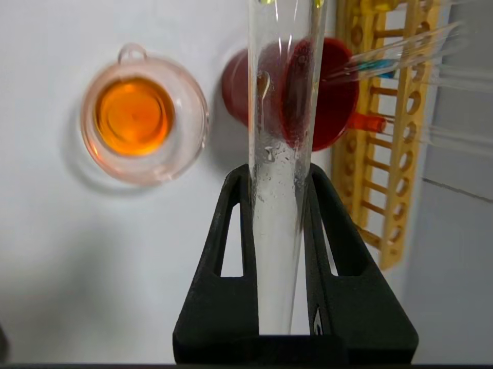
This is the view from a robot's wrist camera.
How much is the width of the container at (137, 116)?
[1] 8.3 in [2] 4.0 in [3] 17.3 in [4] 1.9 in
[2] 4.0 in
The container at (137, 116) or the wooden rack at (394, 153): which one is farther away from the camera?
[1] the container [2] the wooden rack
[2] the wooden rack
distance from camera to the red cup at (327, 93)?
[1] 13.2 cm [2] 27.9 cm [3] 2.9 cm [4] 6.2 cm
[2] 27.9 cm
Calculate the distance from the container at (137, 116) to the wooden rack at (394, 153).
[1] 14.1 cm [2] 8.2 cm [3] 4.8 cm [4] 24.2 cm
[4] 24.2 cm
